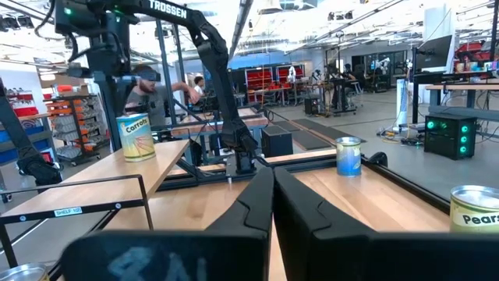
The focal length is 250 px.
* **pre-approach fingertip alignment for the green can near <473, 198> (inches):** right 11.7, down 5.6
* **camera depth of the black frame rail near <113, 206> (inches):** 13.6
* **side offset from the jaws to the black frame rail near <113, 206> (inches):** left 7.8
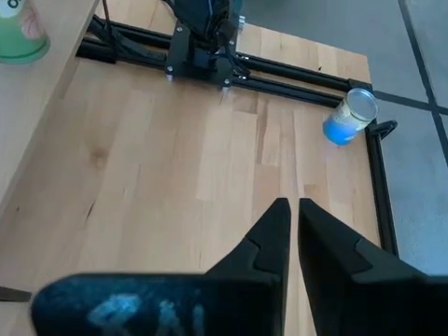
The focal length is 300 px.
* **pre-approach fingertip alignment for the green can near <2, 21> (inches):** left 10.6, up 3.4
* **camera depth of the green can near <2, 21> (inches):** 11.7
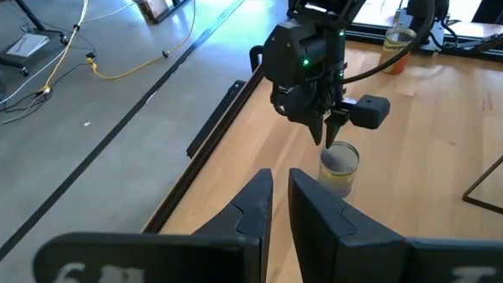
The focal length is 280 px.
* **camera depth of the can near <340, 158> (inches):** 18.2
